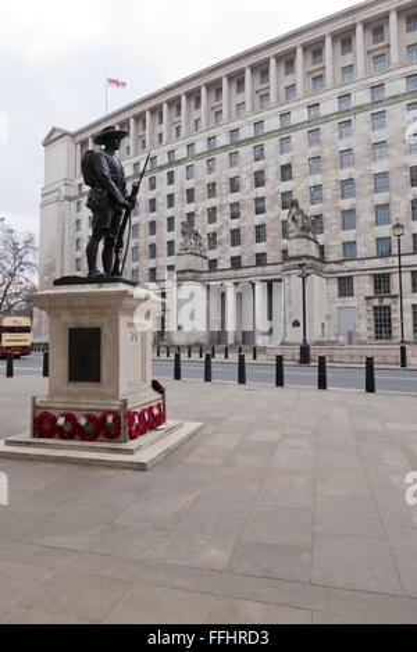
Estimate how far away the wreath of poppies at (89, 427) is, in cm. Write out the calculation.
Endpoints: (88, 413), (88, 441)
True size ≈ 37.5 cm
Size in the image = 441 - 413 = 28 px
Focal length ≈ 380 px
Distance from the camera = focal length * true size / size in the image = 380 * 37.5 / 28 = 508.9 cm
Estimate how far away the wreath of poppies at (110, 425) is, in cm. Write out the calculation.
Endpoints: (109, 411), (109, 440)
True size ≈ 38.9 cm
Size in the image = 440 - 411 = 29 px
Distance from the camera = focal length * true size / size in the image = 380 * 38.9 / 29 = 509.7 cm
